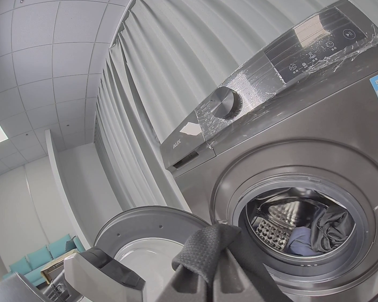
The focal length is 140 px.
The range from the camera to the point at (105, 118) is two hundred thirty-seven centimetres.
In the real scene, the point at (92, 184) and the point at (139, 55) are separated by three hundred sixty-six centimetres, point to point.
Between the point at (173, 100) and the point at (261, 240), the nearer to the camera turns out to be the point at (261, 240).
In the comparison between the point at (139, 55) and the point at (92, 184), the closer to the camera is the point at (139, 55).
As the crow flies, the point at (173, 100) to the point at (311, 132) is one hundred ten centimetres.
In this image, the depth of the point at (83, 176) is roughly three hundred fifty-four centimetres.
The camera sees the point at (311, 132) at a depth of seventeen centimetres.
